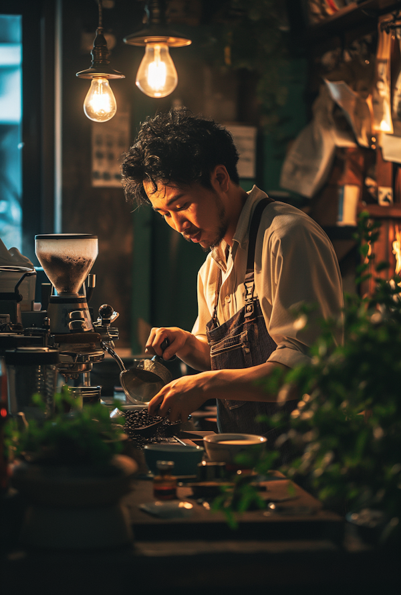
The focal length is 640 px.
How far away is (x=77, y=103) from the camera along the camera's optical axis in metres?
3.66

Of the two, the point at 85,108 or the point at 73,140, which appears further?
the point at 73,140

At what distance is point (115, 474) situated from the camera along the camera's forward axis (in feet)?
2.95

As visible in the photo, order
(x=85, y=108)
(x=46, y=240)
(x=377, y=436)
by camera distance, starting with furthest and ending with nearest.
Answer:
(x=85, y=108)
(x=46, y=240)
(x=377, y=436)

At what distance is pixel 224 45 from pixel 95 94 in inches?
58.4

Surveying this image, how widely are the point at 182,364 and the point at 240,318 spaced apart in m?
0.94

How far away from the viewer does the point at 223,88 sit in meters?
3.78

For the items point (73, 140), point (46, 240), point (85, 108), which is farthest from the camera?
point (73, 140)

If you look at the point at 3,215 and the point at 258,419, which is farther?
the point at 3,215

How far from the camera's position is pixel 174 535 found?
0.96m

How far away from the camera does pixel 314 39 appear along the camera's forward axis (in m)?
3.71

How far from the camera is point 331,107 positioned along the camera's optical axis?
3.71m

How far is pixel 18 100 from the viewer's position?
12.8 feet

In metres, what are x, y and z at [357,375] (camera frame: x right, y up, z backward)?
(0.20, -0.10, -0.82)

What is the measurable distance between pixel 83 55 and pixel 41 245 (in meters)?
1.91

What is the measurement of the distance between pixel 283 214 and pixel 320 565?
1.23 meters

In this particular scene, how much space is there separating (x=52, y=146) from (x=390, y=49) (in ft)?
6.54

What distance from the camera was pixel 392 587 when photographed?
2.98ft

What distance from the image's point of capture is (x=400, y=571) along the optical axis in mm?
910

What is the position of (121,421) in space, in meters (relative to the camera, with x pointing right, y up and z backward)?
(-0.12, -0.18, -0.95)

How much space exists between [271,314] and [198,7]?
255cm

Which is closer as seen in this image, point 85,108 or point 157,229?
point 85,108

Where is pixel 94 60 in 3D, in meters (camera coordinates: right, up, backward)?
(-0.40, 0.88, -2.40)
